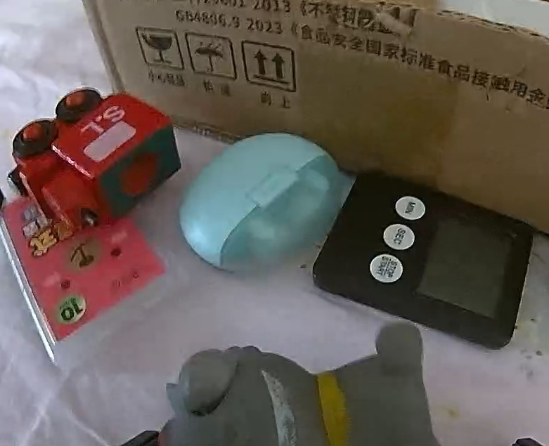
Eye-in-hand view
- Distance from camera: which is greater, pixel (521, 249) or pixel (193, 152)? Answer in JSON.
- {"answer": "pixel (193, 152)"}
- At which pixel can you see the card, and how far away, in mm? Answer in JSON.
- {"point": [84, 272], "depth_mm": 175}
